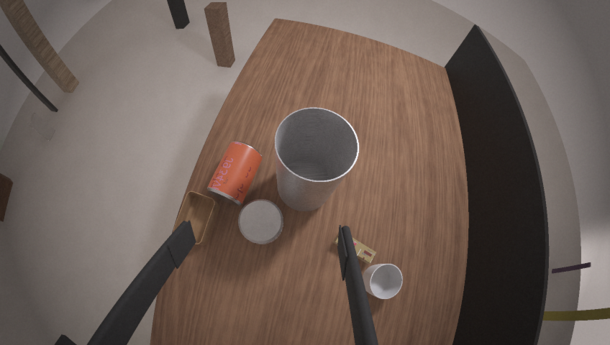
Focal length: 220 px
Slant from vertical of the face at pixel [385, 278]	89 degrees
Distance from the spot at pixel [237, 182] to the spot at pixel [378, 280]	34.2 centimetres
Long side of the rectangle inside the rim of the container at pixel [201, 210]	9.2 centimetres
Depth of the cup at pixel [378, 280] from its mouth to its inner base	4.9 centimetres
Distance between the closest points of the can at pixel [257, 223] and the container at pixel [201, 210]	5.2 centimetres
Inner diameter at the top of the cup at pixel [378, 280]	6.6 centimetres
